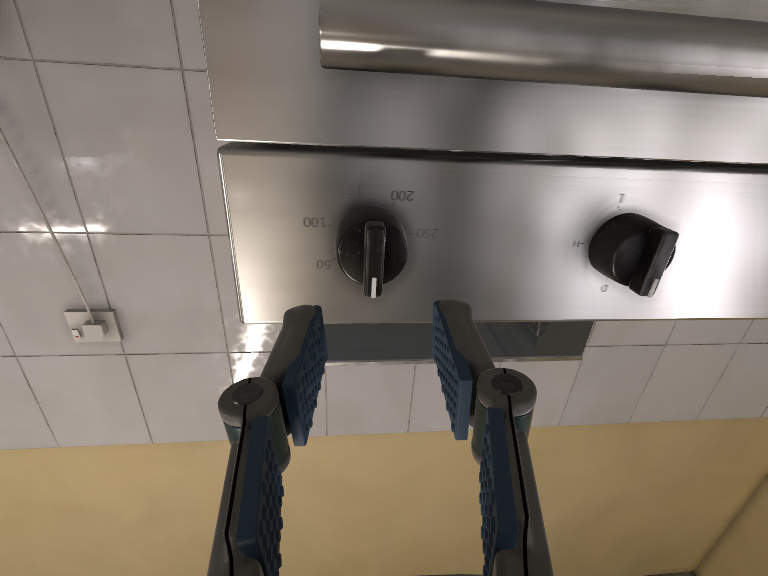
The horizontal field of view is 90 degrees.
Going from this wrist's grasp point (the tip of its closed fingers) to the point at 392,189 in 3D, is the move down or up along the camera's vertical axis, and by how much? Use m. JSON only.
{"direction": "up", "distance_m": 0.073}

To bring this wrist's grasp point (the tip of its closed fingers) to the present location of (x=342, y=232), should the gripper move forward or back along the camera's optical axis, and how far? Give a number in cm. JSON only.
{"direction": "forward", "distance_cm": 5.0}

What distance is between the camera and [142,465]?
115.2 cm

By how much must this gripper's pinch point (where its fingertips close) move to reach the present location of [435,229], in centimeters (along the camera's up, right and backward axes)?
(5.4, 3.0, -7.3)

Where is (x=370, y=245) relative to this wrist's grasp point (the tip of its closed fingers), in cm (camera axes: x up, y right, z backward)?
(4.2, -0.4, -3.9)

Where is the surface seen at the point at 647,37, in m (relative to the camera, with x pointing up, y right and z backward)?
(0.076, 0.080, -0.116)

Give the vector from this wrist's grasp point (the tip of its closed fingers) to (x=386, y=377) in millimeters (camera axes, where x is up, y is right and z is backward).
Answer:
(-232, 9, -948)

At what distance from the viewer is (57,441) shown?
1068 millimetres

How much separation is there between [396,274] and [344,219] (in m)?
0.04

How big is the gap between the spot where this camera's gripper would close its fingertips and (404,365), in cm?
95.6

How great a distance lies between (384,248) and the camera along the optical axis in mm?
176

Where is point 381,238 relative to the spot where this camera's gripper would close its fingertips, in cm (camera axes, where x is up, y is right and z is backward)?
(4.5, 0.1, -3.8)

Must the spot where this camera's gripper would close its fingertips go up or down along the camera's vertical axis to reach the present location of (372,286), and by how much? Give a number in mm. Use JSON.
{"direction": "up", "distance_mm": 23}

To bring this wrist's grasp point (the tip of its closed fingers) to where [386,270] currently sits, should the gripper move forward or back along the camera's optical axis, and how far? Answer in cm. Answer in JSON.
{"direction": "forward", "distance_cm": 5.7}

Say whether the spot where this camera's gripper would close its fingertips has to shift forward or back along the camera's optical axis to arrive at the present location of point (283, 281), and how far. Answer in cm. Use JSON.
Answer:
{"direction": "forward", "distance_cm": 7.8}

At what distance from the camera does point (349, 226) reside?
0.598 feet

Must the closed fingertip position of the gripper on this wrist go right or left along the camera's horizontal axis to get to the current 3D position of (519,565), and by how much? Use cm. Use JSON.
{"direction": "right", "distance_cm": 2.6}

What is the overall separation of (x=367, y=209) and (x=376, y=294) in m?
0.04

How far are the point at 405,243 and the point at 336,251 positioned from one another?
0.03 meters

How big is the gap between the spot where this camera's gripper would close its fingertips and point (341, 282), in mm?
89
